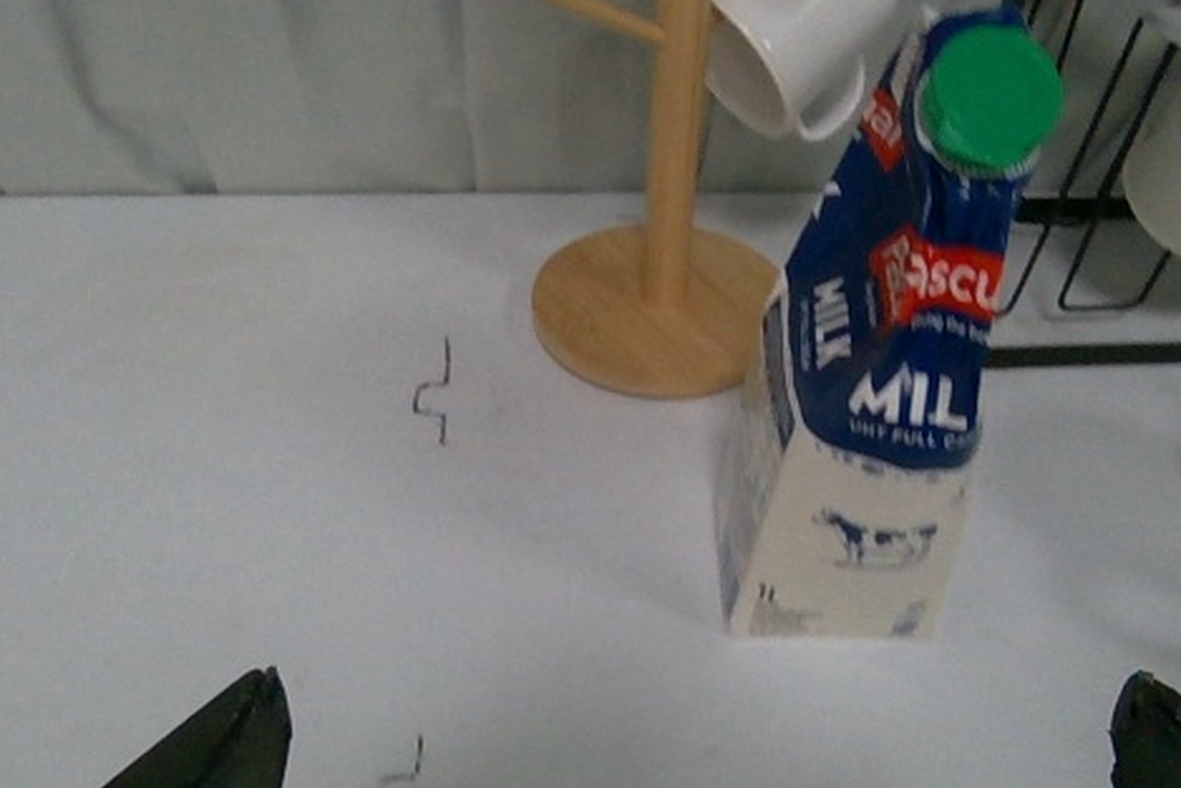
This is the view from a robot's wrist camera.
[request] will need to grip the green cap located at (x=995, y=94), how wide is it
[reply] Around 32 mm across.
